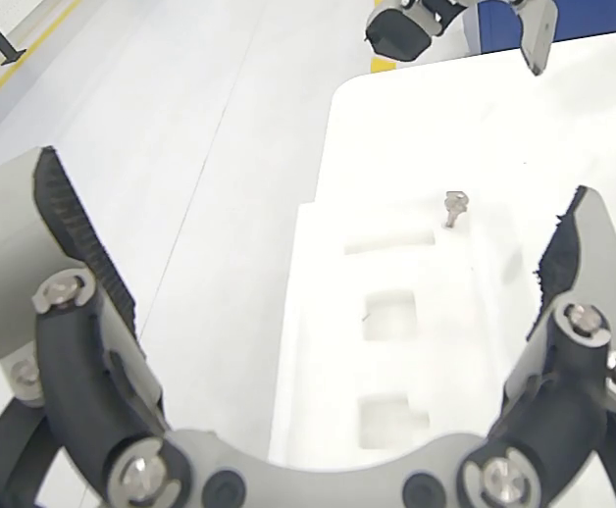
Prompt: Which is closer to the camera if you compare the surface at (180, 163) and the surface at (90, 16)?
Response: surface at (180, 163)

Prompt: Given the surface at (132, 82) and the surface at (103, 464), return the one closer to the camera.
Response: surface at (103, 464)

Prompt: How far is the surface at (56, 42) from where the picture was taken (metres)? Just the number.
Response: 2.92

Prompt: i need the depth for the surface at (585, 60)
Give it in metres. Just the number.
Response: 0.59

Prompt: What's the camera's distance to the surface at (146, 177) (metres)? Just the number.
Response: 1.77

